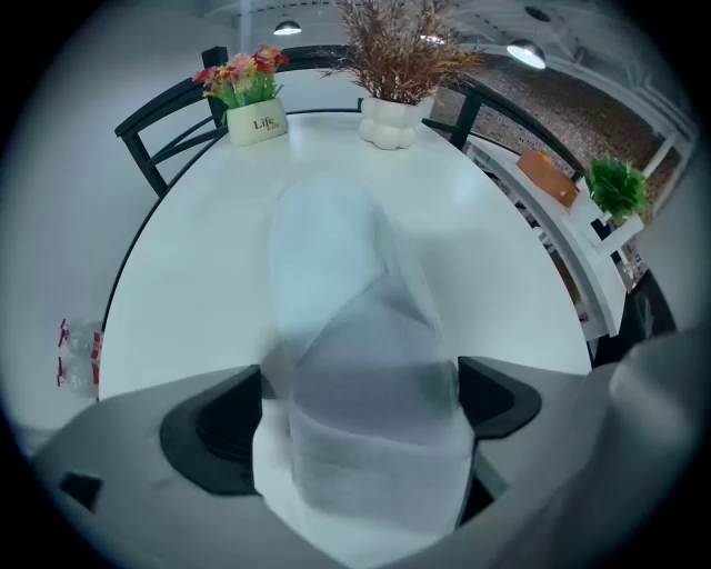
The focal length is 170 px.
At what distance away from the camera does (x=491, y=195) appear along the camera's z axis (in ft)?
0.787

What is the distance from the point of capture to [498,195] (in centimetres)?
24.5

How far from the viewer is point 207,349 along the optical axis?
0.101 meters
